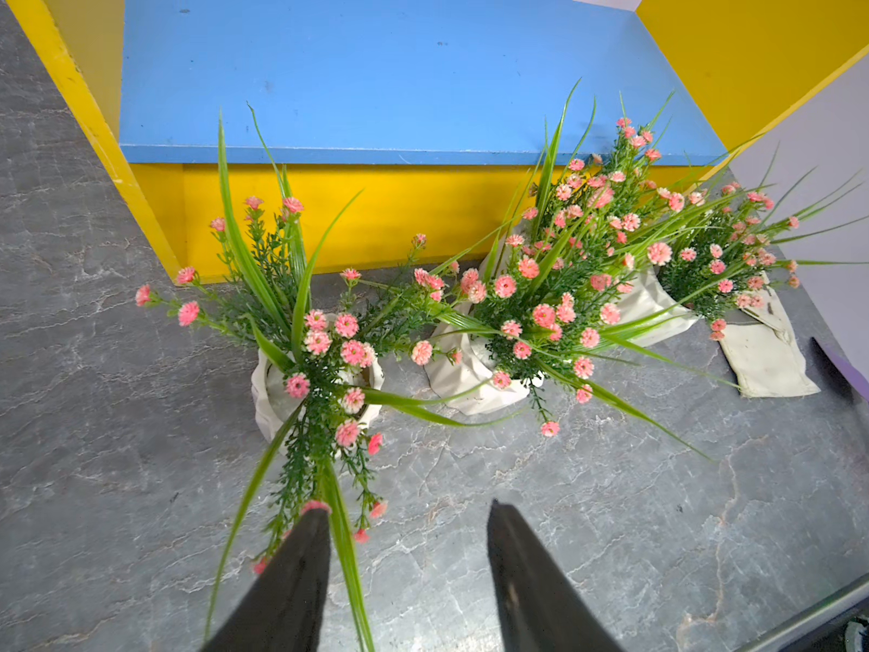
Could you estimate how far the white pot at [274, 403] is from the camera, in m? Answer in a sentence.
The depth of the white pot at [274, 403] is 0.225 m.
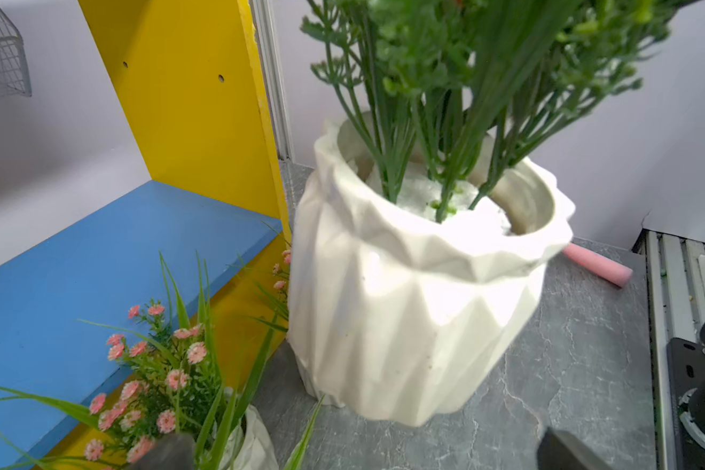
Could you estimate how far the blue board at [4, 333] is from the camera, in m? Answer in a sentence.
The depth of the blue board at [4, 333] is 0.275 m.
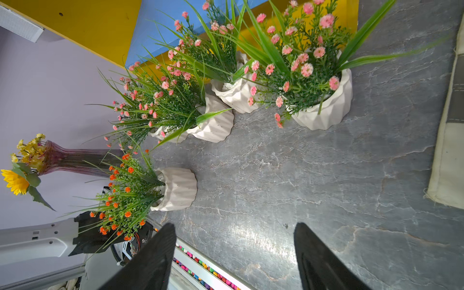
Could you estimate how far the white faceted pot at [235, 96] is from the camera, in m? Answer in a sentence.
The depth of the white faceted pot at [235, 96] is 0.291 m.
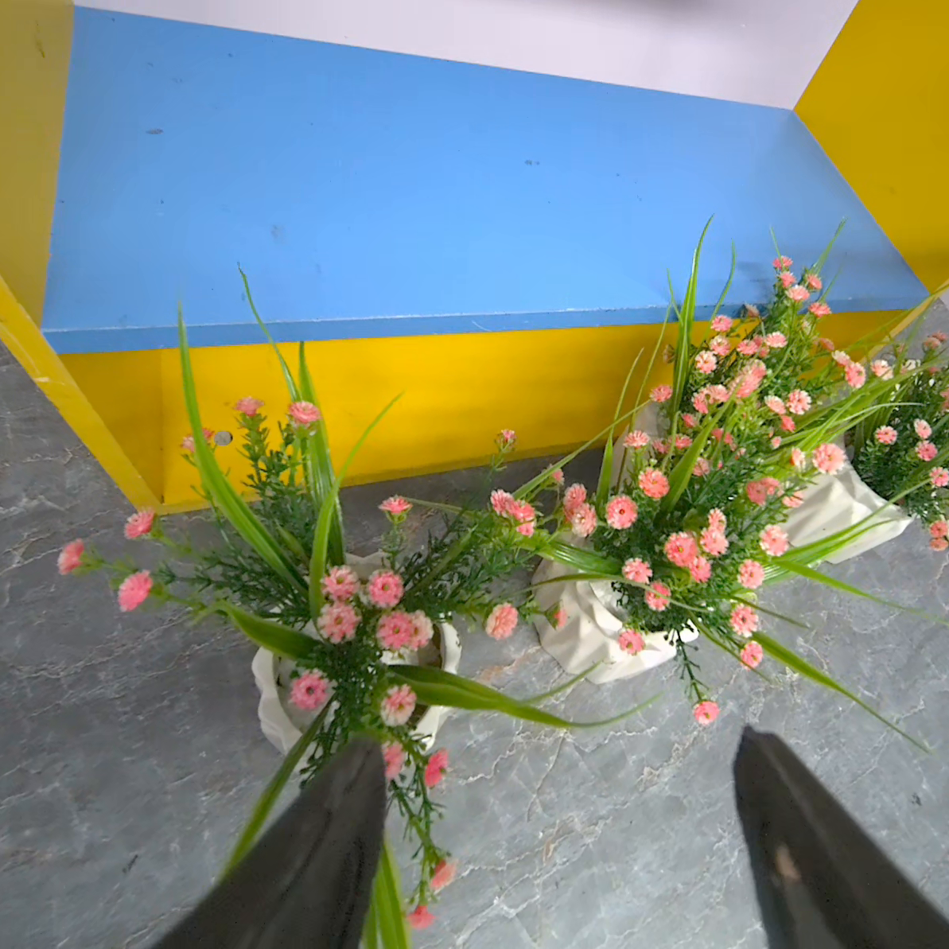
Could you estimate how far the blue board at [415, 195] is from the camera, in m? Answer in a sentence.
The depth of the blue board at [415, 195] is 0.275 m.
